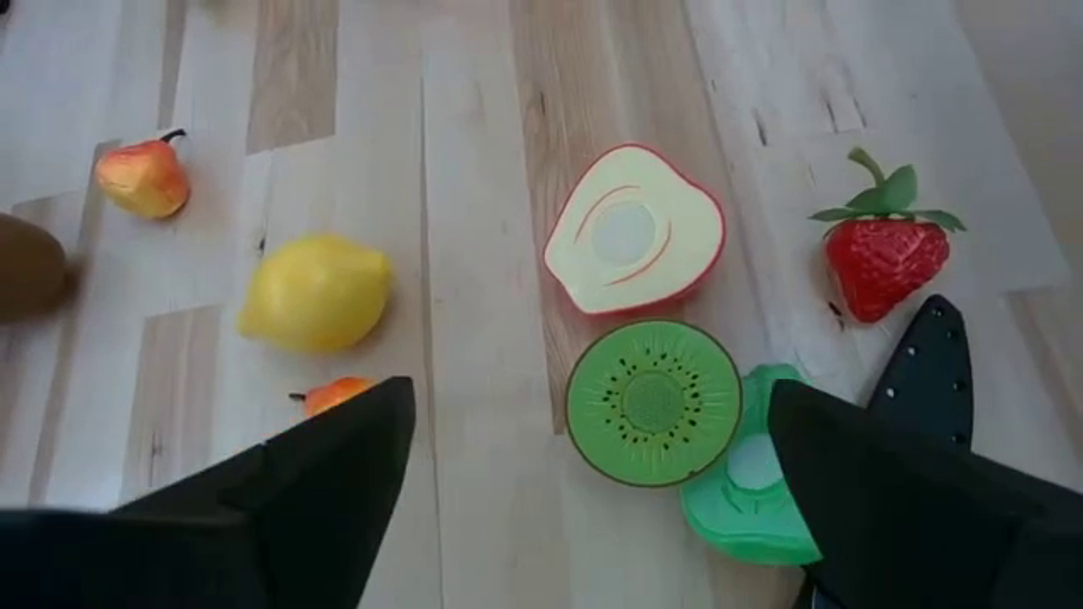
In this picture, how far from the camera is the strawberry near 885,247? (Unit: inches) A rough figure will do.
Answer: 6 inches
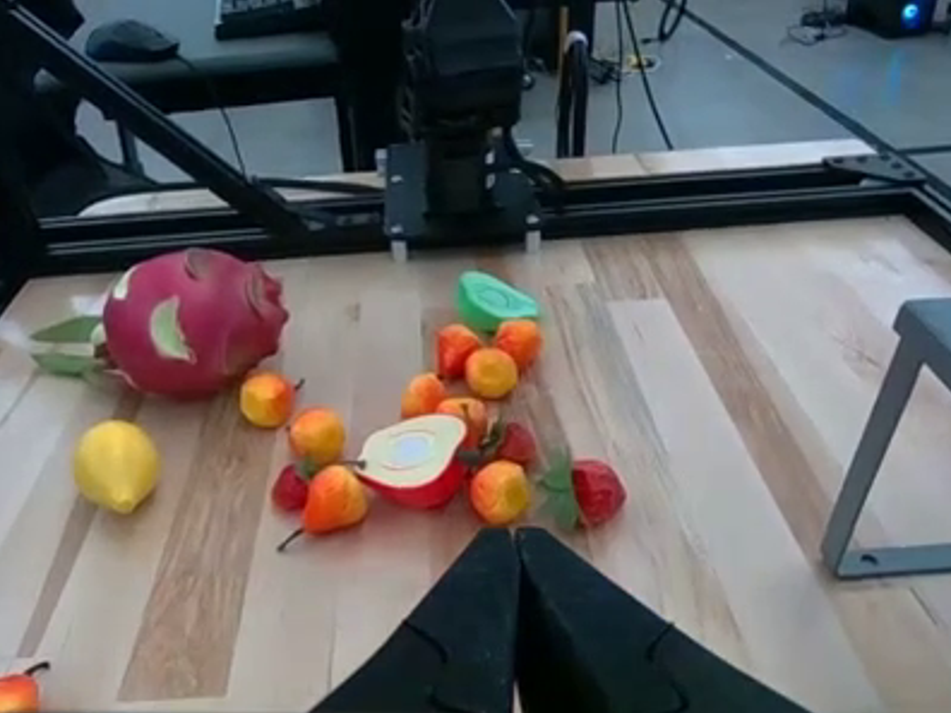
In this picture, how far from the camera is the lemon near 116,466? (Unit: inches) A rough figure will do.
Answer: 16 inches
